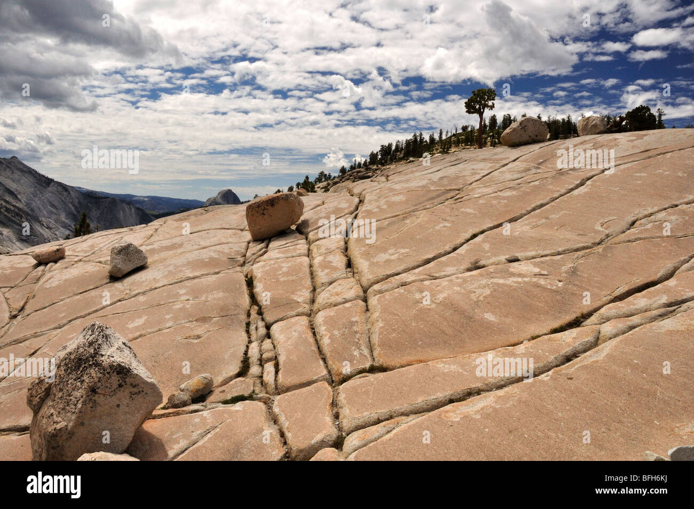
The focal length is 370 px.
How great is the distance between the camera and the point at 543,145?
61.6ft

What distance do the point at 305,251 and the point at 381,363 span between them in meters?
6.69

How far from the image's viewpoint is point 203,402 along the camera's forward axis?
733 cm

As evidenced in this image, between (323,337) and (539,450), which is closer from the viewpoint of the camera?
(539,450)

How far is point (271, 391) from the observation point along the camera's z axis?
7461mm

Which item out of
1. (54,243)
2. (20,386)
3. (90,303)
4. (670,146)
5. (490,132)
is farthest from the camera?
(490,132)

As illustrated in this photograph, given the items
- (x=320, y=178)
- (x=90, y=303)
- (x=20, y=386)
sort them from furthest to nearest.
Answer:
1. (x=320, y=178)
2. (x=90, y=303)
3. (x=20, y=386)

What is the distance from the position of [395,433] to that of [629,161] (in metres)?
14.3

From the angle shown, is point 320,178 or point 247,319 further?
point 320,178

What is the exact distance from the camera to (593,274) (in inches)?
339

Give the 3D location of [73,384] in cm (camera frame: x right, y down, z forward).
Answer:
(-428, 203, 575)

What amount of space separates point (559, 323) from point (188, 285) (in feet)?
34.0

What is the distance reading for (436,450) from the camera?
4.99 meters

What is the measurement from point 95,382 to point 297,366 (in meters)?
3.63

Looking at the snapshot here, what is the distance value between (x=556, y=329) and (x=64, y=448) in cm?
873

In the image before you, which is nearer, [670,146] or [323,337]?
[323,337]

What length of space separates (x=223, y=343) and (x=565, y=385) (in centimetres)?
743

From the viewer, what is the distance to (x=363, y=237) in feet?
42.4

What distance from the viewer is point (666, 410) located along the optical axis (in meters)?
5.03

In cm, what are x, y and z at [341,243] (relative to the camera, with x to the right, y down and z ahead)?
(-18, -38, 1314)

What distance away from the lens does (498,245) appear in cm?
1041

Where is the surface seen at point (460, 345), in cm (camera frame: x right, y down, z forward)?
(232, 187, 751)

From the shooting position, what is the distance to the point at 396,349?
7770mm
